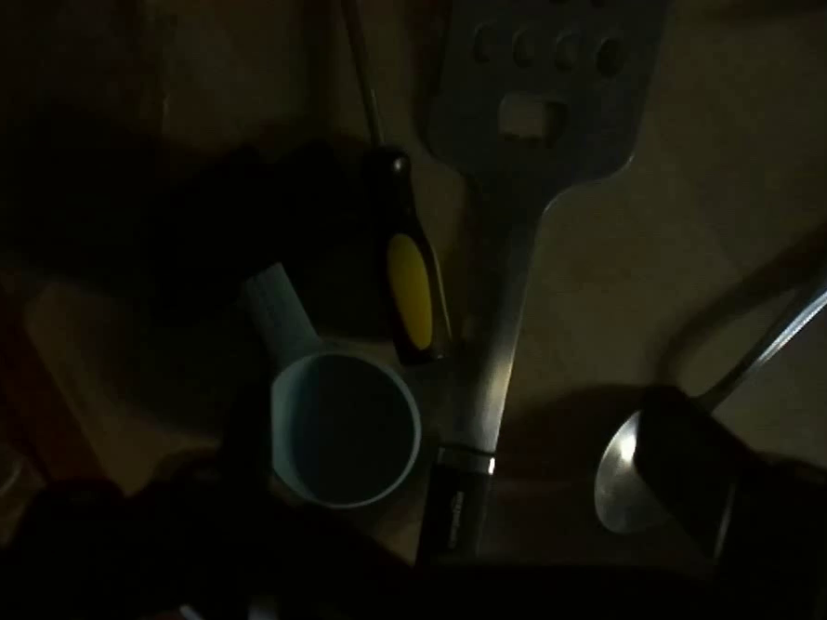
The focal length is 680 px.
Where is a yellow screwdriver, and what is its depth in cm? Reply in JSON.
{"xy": [412, 263], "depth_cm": 28.6}
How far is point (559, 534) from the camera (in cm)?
31.4
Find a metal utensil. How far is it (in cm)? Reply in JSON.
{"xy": [630, 512], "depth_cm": 29.2}
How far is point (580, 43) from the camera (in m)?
0.284
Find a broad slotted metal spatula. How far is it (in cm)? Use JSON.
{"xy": [547, 59], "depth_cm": 28.7}
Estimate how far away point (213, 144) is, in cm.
32.6
